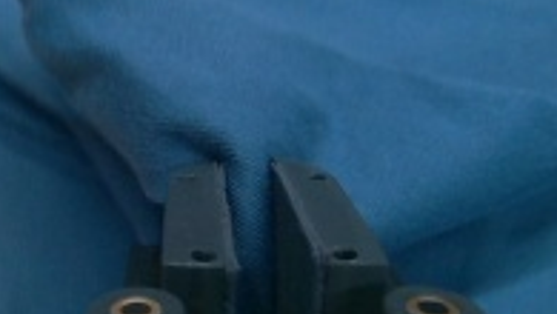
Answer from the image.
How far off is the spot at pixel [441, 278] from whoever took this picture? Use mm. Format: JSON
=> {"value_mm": 175}
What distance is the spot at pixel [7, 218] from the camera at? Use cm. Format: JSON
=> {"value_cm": 15.7}
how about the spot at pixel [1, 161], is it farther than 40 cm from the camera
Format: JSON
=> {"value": false}
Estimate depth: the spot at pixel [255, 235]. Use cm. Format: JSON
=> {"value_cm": 10.4}
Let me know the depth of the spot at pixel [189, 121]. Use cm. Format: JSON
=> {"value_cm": 10.8}
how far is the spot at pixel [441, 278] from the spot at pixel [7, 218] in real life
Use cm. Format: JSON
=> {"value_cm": 11.8}
